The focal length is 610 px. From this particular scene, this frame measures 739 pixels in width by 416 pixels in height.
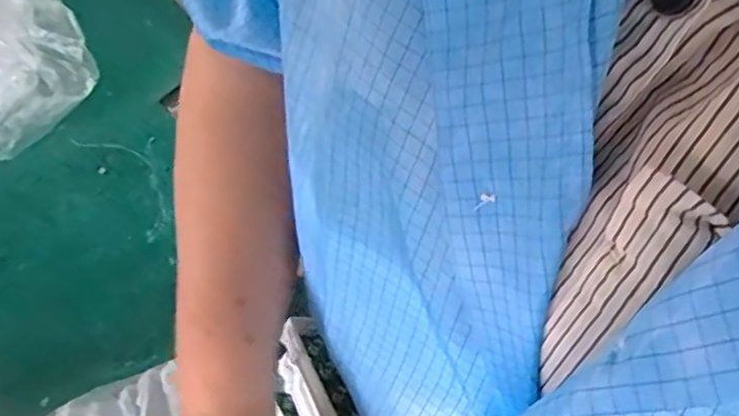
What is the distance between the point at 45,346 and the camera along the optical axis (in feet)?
1.67

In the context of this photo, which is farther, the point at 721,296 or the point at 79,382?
the point at 79,382

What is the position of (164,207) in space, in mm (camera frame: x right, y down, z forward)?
(-190, 1, 582)

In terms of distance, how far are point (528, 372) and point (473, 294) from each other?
0.03 m

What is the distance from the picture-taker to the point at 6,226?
0.58 meters

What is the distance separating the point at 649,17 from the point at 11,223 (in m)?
0.60

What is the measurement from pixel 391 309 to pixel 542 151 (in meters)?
0.11

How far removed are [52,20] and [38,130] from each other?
17.2cm

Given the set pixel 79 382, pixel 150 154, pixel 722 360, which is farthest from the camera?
pixel 150 154

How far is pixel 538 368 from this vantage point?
0.17 m

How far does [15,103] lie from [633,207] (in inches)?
25.48

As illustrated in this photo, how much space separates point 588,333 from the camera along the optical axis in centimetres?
15.2

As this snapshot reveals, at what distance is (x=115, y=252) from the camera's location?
0.56 meters

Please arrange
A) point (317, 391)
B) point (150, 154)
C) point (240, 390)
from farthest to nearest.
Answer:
point (150, 154) > point (317, 391) > point (240, 390)

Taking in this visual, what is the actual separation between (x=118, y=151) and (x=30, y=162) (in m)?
0.09

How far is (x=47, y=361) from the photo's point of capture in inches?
19.58

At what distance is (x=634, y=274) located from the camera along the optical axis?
140 millimetres

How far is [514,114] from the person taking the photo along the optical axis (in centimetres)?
15.8

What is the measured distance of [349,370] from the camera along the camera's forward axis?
0.27m

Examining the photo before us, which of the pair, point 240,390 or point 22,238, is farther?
point 22,238

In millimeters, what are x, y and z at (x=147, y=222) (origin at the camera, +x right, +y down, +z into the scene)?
(-203, 15, 574)

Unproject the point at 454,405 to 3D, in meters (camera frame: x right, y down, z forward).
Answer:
(0.035, 0.081, 0.244)

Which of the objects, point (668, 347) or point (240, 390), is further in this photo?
point (240, 390)
